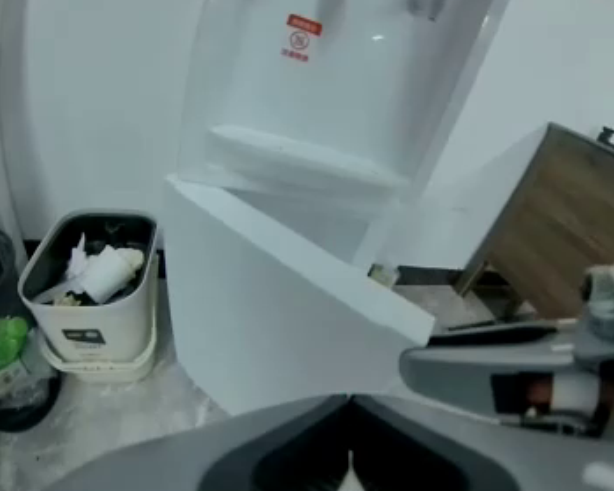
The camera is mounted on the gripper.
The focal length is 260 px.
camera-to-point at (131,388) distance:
40.8 cm.
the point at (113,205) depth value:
49.0 cm.
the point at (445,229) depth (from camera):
79.3 cm.
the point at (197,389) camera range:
44.5 cm.
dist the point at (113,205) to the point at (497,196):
107.0 cm.
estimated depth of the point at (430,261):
86.8 cm.
